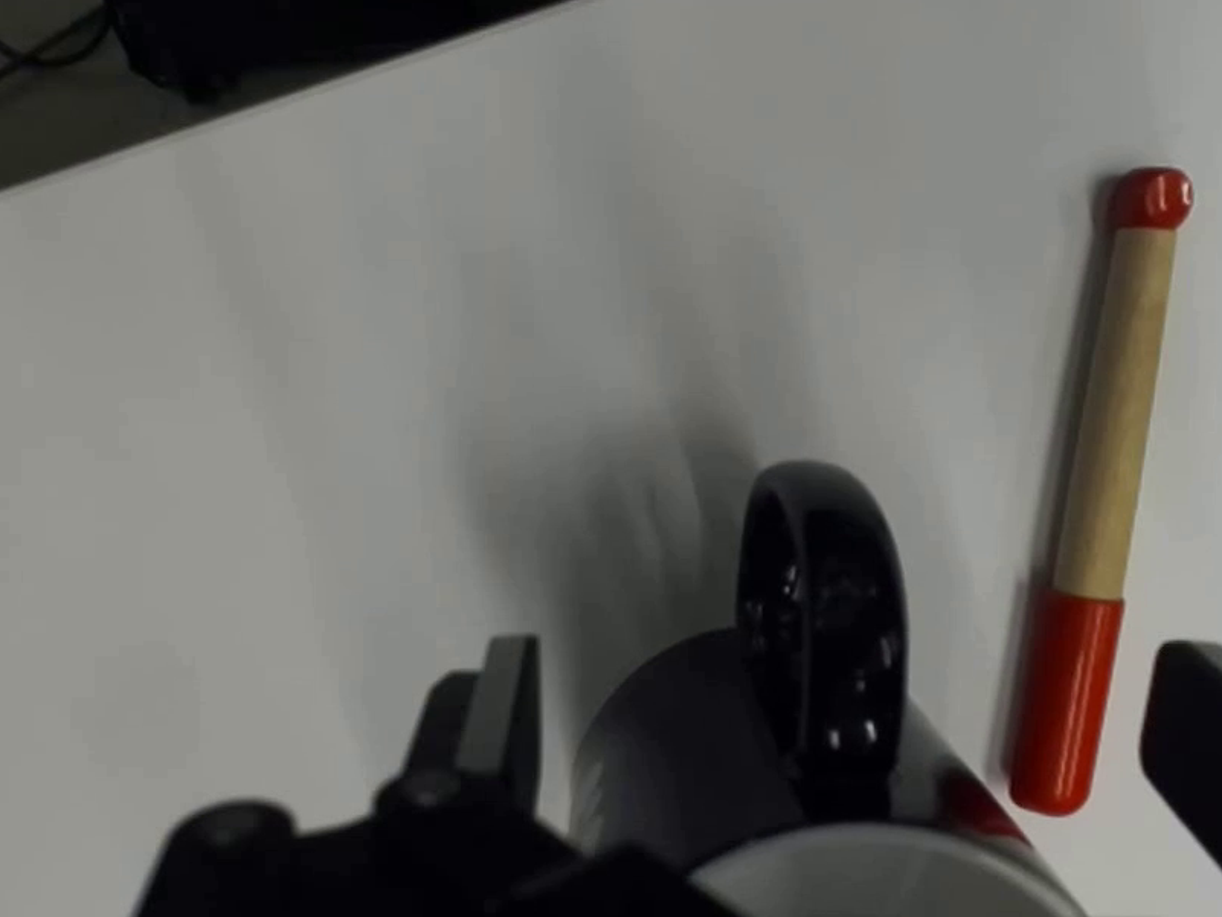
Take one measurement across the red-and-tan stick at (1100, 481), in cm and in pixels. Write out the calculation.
Real span ≈ 14.0 cm
Edge pixels: (1045, 812), (1153, 168)
Span in the image = √((1153 − 1045)² + (812 − 168)²) = 653 px
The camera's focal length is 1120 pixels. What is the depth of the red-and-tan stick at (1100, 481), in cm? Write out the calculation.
Distance from the camera = focal length × real span / span in the image = 1120 × 14.0 / 653 = 24.0 cm
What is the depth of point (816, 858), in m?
0.151
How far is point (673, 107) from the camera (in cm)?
24.2
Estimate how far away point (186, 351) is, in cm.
25.2
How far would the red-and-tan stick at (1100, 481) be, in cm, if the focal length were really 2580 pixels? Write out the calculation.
Distance from the camera = focal length × real span / span in the image = 2580 × 14.0 / 653 = 55.3 cm
